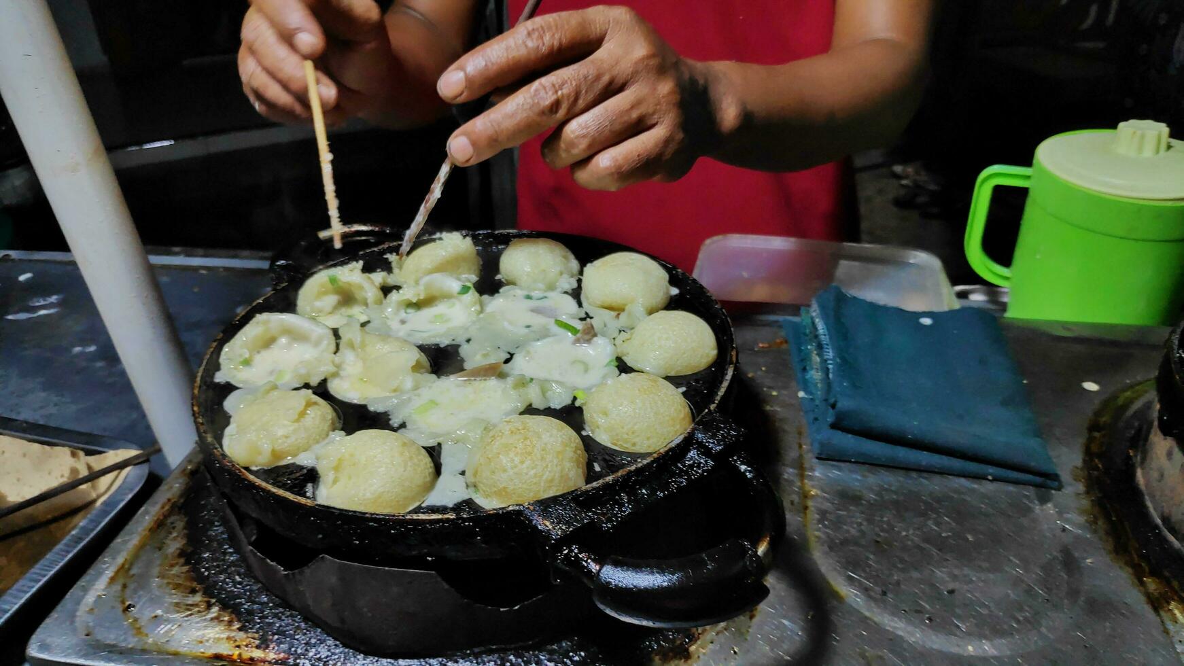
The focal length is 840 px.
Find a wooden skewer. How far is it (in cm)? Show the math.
Location: (323, 153)
Edges: (307, 60), (340, 247)
Apparent size = √((340 - 307)² + (247 - 60)²) = 190 px
Actual size ≈ 10.6 cm
Distance = focal length × actual size / apparent size = 840 × 10.6 / 190 = 46.9 cm
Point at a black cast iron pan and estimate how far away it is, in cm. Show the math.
Location: (525, 522)
Edges: (193, 408), (780, 527)
Apparent size = √((780 - 193)² + (527 - 408)²) = 599 px
Actual size ≈ 25.3 cm
Distance = focal length × actual size / apparent size = 840 × 25.3 / 599 = 35.5 cm
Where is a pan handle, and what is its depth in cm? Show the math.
Location: (689, 574)
Edges: (597, 605), (784, 531)
Apparent size = √((784 - 597)² + (605 - 531)²) = 201 px
Actual size ≈ 7.9 cm
Distance = focal length × actual size / apparent size = 840 × 7.9 / 201 = 33.0 cm
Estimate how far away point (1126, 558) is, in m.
0.431
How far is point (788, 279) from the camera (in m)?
0.681
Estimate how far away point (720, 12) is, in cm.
66.6
